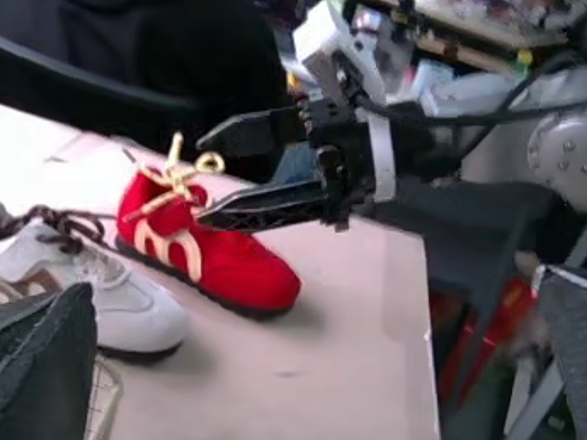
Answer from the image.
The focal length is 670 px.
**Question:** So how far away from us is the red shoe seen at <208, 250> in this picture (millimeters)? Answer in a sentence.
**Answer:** The z-distance from the camera to the red shoe seen at <208, 250> is 496 mm.

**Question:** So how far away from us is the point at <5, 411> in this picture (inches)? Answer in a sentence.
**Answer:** From where the picture was taken, the point at <5, 411> is about 2.5 in away.

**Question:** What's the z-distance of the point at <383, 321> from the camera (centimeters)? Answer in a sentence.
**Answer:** In this image, the depth of the point at <383, 321> is roughly 55.7 cm.

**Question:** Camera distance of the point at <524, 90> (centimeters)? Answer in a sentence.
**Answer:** The z-distance from the camera to the point at <524, 90> is 39.4 cm.

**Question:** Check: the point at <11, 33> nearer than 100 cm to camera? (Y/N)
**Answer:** Y

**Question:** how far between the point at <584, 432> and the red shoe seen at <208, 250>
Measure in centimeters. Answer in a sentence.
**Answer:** The point at <584, 432> and the red shoe seen at <208, 250> are 41.8 cm apart.

